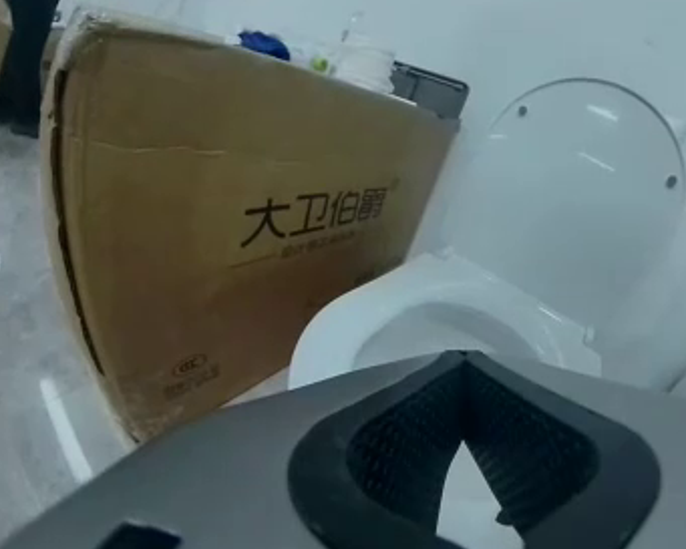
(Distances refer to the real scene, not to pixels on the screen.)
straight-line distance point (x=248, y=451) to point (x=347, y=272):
26.7 inches
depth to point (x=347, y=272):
29.4 inches
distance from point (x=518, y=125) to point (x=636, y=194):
9.2 inches
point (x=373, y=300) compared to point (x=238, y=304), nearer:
Point (x=373, y=300)
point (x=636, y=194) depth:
12.0 inches
